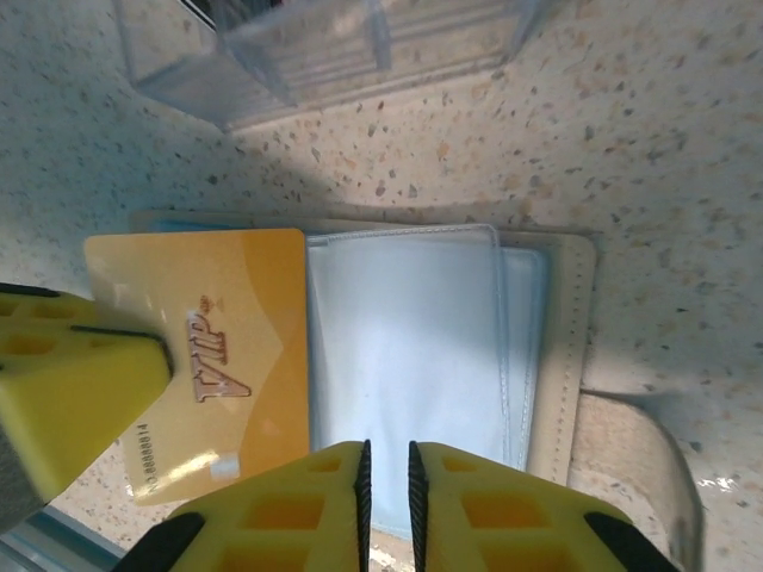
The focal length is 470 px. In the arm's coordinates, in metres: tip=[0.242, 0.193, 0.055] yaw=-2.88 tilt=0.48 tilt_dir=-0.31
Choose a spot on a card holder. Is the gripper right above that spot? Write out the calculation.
Card holder: pixel (404, 358)
Where the gripper would land: (453, 381)
Error right in the picture ~ -0.014 m
Error up in the picture ~ 0.005 m
Picture right, in the arm's axes = (cos(yaw), sin(yaw)) = (cos(-2.88), sin(-2.88)) = (-0.966, -0.259)
Picture up, in the arm's axes = (-sin(yaw), cos(yaw)) = (0.259, -0.966)
Move = error right * picture right + error up * picture up = -0.014 * (-0.966, -0.259) + 0.005 * (0.259, -0.966) = (0.015, -0.001) m
Goal = tip + move = (0.242, 0.193) + (0.015, -0.001) = (0.257, 0.192) m
Distance to move = sqrt(0.015**2 + (-0.001)**2) = 0.015 m
Lined up (within 0.02 m)? 0.015 < 0.02, so yes
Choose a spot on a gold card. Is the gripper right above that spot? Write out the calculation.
Gold card: pixel (233, 321)
Where the gripper would land: (453, 381)
Error right in the picture ~ -0.058 m
Error up in the picture ~ 0.018 m
Picture right, in the arm's axes = (cos(yaw), sin(yaw)) = (cos(-2.88), sin(-2.88)) = (-0.966, -0.259)
Picture up, in the arm's axes = (-sin(yaw), cos(yaw)) = (0.259, -0.966)
Move = error right * picture right + error up * picture up = -0.058 * (-0.966, -0.259) + 0.018 * (0.259, -0.966) = (0.061, -0.002) m
Goal = tip + move = (0.242, 0.193) + (0.061, -0.002) = (0.303, 0.191) m
Distance to move = sqrt(0.061**2 + (-0.002)**2) = 0.061 m
Lined up (within 0.02 m)? 0.061 >= 0.02, so no
